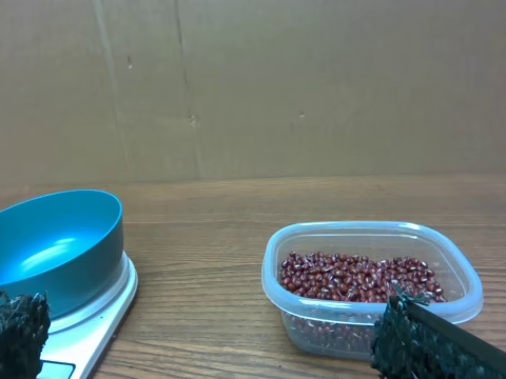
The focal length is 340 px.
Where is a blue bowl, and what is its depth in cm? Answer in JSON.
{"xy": [43, 247], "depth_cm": 40.2}
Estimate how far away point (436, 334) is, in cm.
7.3
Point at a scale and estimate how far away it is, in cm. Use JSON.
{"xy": [83, 330], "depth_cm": 31.5}
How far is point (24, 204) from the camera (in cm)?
39.5
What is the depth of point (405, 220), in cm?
45.7
